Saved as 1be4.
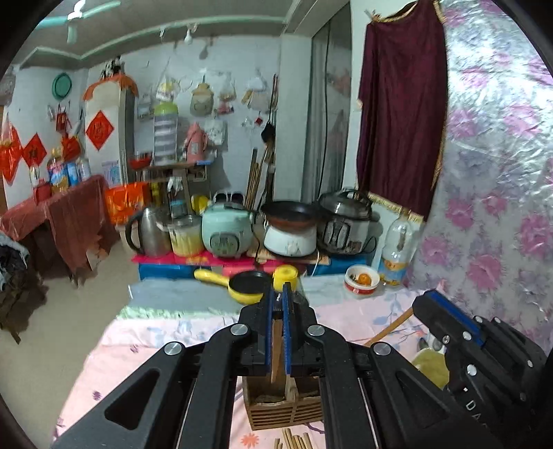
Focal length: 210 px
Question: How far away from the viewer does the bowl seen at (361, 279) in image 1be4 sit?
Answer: 66.9 cm

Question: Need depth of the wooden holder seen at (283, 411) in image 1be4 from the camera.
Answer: 23.6 cm

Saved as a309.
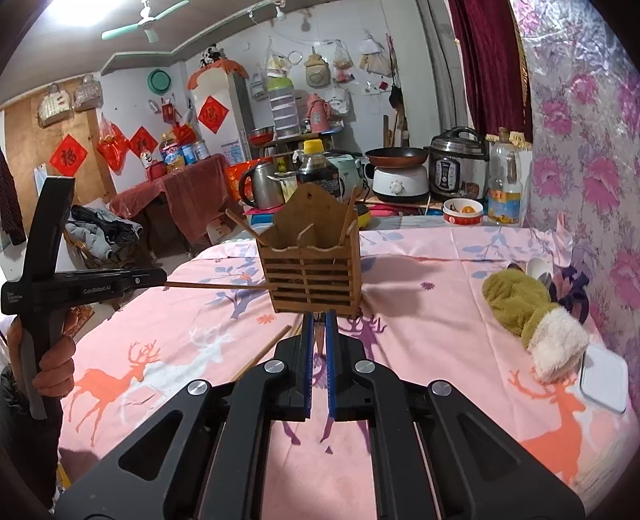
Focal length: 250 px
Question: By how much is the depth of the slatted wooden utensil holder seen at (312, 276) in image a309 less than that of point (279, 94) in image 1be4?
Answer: 139.3 cm

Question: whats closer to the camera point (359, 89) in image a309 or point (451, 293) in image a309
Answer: point (451, 293) in image a309

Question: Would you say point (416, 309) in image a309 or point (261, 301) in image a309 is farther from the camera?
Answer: point (261, 301) in image a309

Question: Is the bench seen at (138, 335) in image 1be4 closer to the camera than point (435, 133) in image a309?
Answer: yes

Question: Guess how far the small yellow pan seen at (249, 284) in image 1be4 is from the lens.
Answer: 65.4 cm

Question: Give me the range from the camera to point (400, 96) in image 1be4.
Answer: 63.0 cm

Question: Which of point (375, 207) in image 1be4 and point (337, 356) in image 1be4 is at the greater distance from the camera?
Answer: point (375, 207) in image 1be4

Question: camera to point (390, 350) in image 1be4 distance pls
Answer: 6.2 cm

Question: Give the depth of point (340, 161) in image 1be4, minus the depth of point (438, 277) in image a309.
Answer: 173.3 cm

